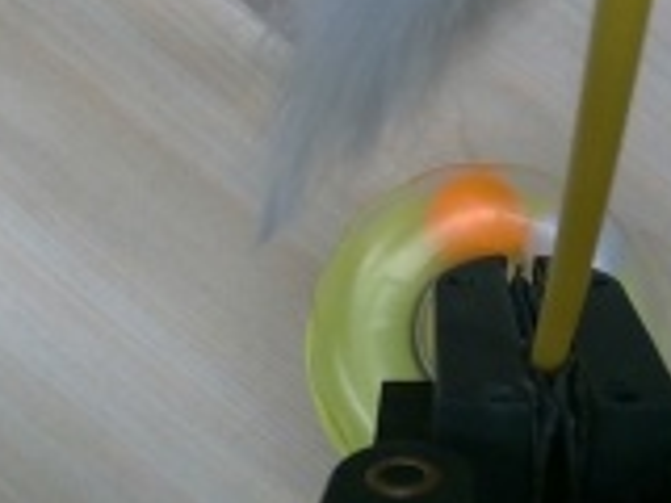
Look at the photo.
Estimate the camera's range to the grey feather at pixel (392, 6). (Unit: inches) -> About 10.9 inches.
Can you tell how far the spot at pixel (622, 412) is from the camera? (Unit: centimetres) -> About 7.7 centimetres.
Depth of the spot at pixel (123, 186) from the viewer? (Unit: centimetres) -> About 28.8 centimetres.
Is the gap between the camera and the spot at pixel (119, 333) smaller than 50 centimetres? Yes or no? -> Yes.
